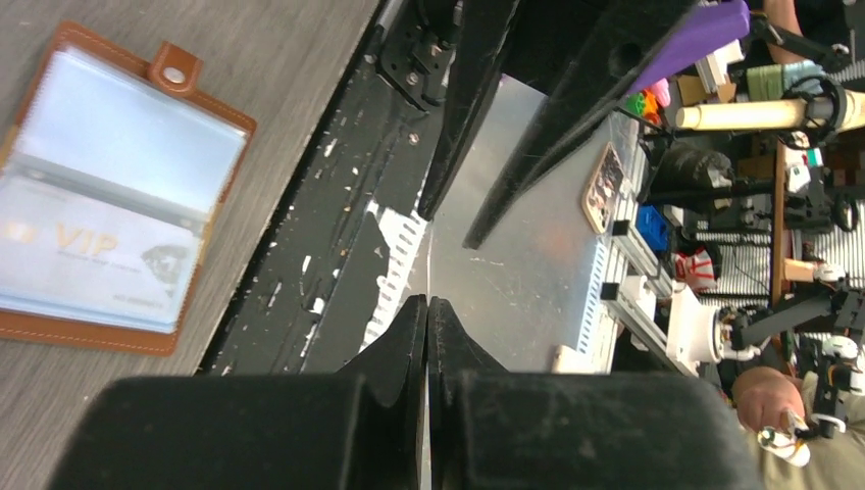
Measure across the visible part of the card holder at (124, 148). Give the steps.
Physical size ≈ 16.6 cm
Opposite edges: (52, 342), (162, 43)
Size in the image = √((162 − 52)² + (342 − 43)²) = 319 px
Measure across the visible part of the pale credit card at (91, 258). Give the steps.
Physical size ≈ 6.3 cm
Opposite edges: (81, 320), (101, 202)
Size in the image = √((101 − 81)² + (320 − 202)²) = 120 px
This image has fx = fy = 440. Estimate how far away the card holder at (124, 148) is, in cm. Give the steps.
Distance from the camera = focal length × physical size / size in the image = 440 × 16.6 / 319 = 22.9 cm
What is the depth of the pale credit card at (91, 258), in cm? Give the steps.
Distance from the camera = focal length × physical size / size in the image = 440 × 6.3 / 120 = 23.1 cm
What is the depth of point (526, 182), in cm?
15.5
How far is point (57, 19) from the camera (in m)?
0.233
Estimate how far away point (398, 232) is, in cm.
39.8
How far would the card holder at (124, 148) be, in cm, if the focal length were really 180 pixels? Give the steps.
Distance from the camera = focal length × physical size / size in the image = 180 × 16.6 / 319 = 9.4 cm
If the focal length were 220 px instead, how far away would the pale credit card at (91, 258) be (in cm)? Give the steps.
Distance from the camera = focal length × physical size / size in the image = 220 × 6.3 / 120 = 11.6 cm
